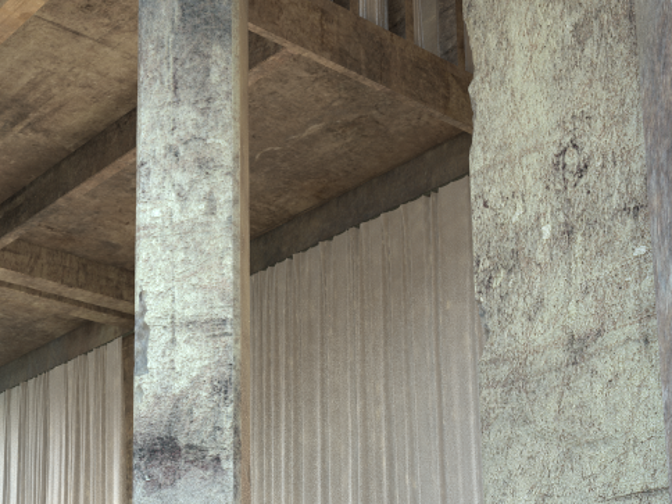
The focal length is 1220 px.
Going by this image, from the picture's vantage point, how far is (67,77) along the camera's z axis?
14767mm

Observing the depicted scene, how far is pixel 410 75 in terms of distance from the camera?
571 inches

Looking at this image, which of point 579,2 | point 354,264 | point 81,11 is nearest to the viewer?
point 579,2

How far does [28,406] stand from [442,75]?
38.5 feet

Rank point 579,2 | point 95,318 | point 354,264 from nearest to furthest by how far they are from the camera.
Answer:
1. point 579,2
2. point 354,264
3. point 95,318

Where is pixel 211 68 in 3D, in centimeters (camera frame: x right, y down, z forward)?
(-40, -56, 405)

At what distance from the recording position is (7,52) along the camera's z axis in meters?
14.2

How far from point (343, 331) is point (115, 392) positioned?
5.66 m

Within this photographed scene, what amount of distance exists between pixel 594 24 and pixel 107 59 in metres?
11.3

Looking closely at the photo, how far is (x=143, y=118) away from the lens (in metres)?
3.99

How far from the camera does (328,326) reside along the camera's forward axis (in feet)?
56.0

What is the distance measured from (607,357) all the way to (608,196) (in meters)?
0.45

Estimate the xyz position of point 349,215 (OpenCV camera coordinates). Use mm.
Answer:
(175, -475, 17618)

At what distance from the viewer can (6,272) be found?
61.2 feet

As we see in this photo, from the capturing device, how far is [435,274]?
51.9ft

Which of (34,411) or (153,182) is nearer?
(153,182)

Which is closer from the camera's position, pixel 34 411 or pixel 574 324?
pixel 574 324

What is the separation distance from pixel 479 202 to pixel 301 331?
13.7 m

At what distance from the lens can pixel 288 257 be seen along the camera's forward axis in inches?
717

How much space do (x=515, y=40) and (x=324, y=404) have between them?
13.1m

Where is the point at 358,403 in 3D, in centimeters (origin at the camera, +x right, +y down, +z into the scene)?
(31, 197, 1616)

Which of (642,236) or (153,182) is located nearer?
(642,236)

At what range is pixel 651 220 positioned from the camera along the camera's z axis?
8.83ft
